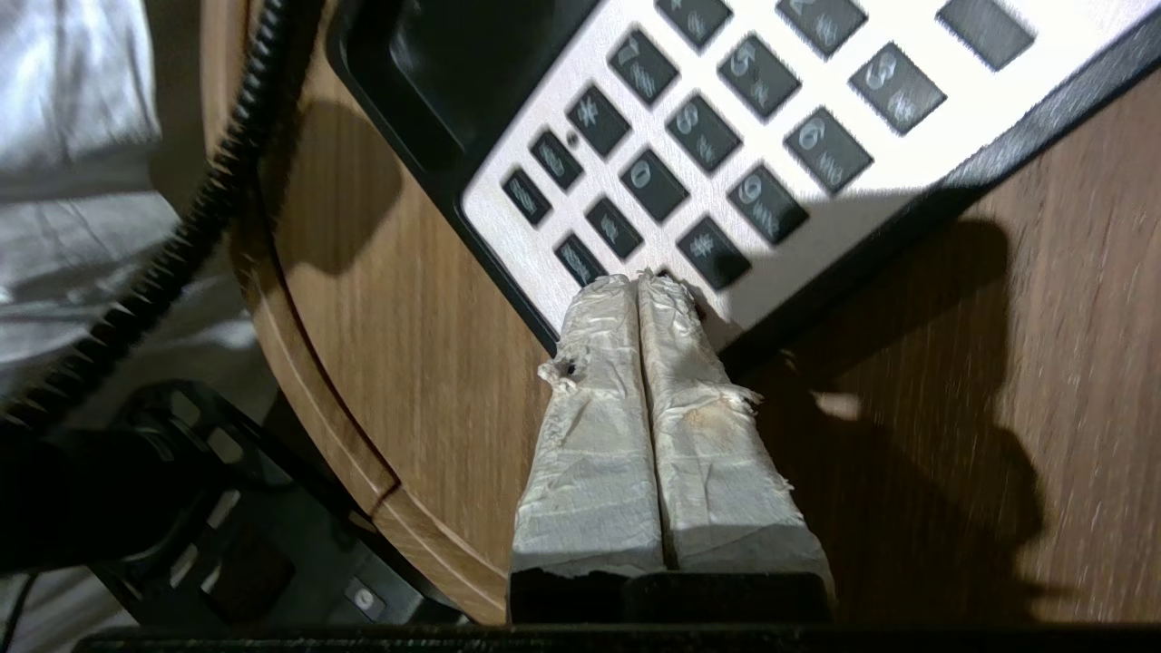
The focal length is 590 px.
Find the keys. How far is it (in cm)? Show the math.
Position in the image: (654, 181)
Opposite edges: (634, 163), (674, 208)
Apparent span = √((674 - 634)² + (208 - 163)²) = 60 px
Physical span ≈ 1.4 cm
Distance from the camera = focal length · physical span / apparent span = 590 · 1.4 / 60 = 13.8 cm
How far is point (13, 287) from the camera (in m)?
0.354
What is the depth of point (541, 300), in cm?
15.4
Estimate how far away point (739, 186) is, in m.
0.121
